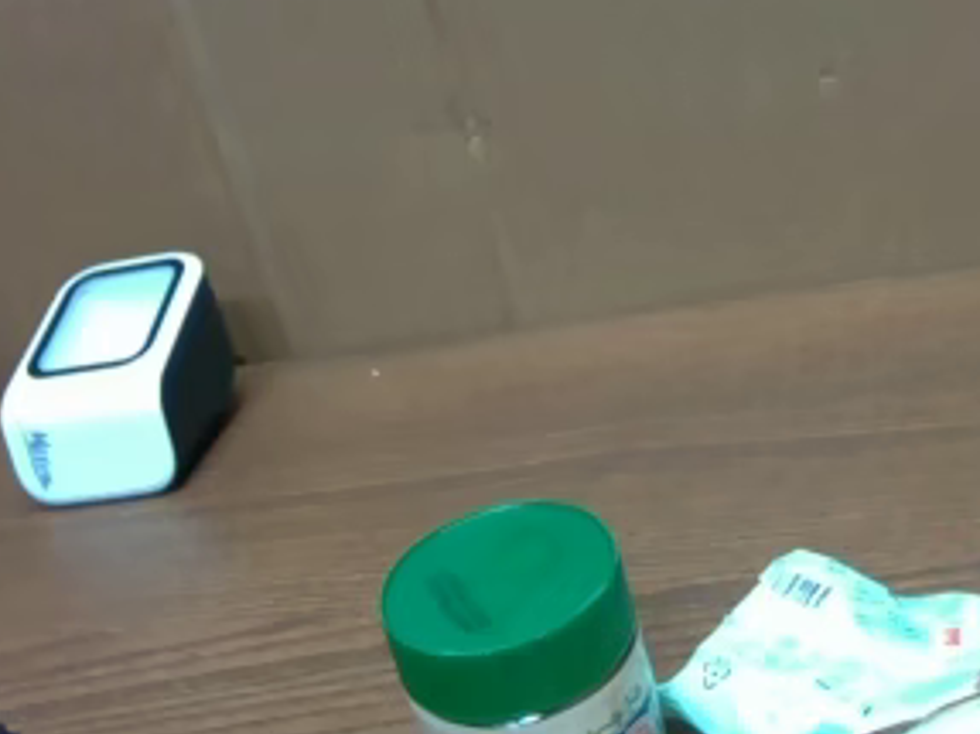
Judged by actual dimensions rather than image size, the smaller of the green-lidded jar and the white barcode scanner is the green-lidded jar.
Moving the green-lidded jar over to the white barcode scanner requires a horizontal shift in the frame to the left.
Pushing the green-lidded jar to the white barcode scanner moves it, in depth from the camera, farther
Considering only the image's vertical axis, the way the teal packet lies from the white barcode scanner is down.
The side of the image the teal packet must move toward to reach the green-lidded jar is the left.
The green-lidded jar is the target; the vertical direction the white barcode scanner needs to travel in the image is down.
